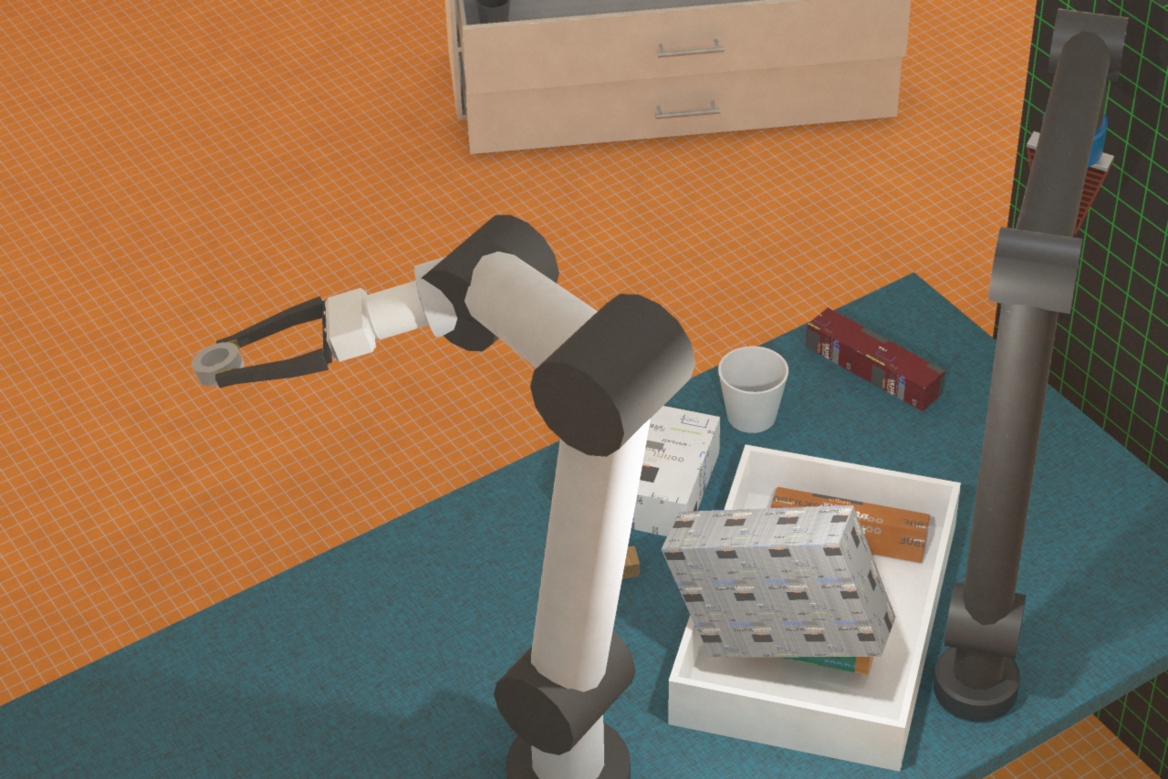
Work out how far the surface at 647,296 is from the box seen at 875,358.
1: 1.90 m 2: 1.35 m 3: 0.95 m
2: 1.35 m

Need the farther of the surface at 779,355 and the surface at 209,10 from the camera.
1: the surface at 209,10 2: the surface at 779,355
1: the surface at 209,10

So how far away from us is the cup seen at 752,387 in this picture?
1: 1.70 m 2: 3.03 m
2: 3.03 m

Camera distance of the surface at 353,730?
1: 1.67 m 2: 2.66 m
2: 2.66 m

